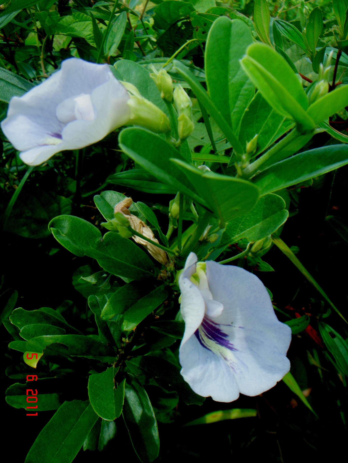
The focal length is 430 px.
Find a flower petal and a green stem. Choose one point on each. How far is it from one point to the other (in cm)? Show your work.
Flower petal: at (250, 328), depth ~ 15.1 cm
Green stem: at (279, 148), depth ~ 14.2 cm
Gap across the image ~ 6.3 cm
Depth gap = 15.1 - 14.2 = 0.9 cm
Distance = sqrt(gap across the image**2 + depth gap**2) = sqrt(6.3**2 + 0.9**2) = 6.4 cm
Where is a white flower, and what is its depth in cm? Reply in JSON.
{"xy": [230, 333], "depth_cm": 15.5}
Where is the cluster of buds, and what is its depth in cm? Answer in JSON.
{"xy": [177, 102], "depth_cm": 14.8}
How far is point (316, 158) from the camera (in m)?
0.134
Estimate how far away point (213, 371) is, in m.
0.141
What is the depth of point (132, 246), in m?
0.184
